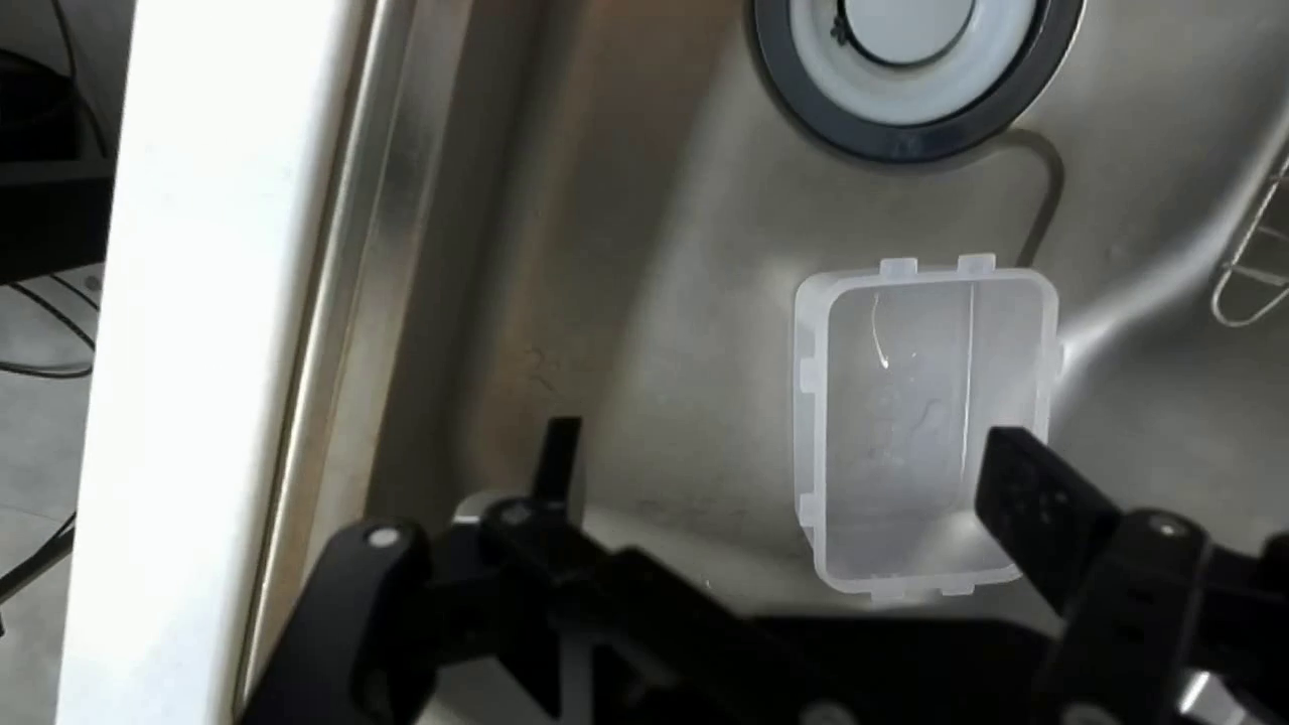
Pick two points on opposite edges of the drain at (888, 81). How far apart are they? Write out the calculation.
Real span ≈ 15.9 cm
Opposite edges: (768, 81), (1047, 81)
Span in pixels = 1047 − 768 = 279 px
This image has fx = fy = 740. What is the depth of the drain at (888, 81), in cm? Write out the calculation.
Distance = focal length × real span ÷ span in pixels = 740 × 15.9 ÷ 279 = 42.2 cm
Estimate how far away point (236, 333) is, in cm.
23.3
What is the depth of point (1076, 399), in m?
0.46
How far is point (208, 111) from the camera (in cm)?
21.4
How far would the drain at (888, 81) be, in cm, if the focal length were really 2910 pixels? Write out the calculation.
Distance = focal length × real span ÷ span in pixels = 2910 × 15.9 ÷ 279 = 165.8 cm
